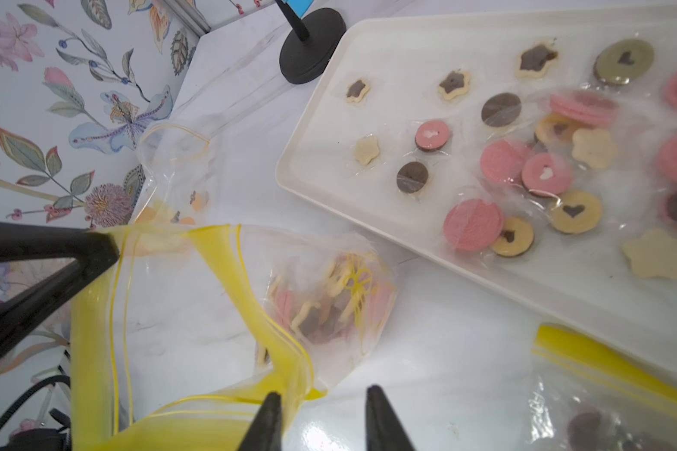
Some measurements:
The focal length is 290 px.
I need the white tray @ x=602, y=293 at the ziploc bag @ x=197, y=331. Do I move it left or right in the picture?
left
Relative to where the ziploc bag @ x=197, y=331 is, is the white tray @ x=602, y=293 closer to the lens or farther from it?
closer
